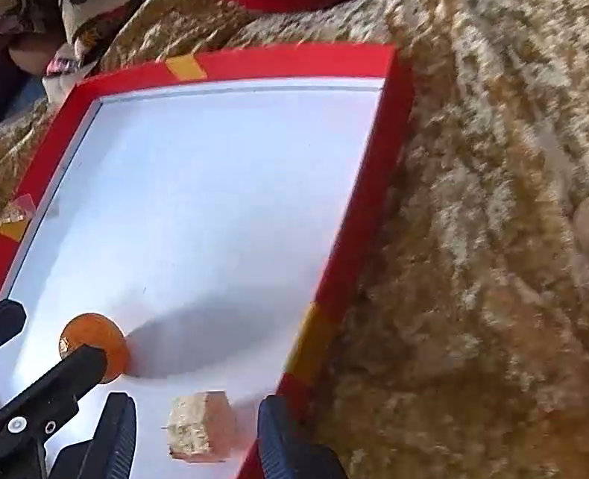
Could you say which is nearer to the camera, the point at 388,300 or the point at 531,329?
the point at 531,329

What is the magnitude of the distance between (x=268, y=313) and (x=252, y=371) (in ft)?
0.083

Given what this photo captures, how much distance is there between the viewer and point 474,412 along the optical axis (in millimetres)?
142

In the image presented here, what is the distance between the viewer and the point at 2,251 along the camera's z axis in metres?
0.293

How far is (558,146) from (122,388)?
0.750ft

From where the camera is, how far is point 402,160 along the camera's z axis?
0.636 ft

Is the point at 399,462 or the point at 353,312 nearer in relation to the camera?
the point at 399,462

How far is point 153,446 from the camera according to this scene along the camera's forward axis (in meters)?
0.188

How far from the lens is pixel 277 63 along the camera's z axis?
226mm

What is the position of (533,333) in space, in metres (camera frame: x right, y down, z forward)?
(0.083, 0.028, 0.138)

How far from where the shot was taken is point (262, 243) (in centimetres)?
20.7

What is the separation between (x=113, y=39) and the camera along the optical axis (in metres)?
0.331

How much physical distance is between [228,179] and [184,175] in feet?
0.108

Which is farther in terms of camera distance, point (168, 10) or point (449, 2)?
point (168, 10)

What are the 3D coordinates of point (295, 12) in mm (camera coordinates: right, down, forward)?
(7, -143, 265)

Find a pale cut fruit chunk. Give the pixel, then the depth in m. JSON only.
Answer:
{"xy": [200, 425], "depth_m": 0.155}

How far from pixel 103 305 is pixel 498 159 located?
0.213 meters

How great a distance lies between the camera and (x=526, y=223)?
0.521 feet
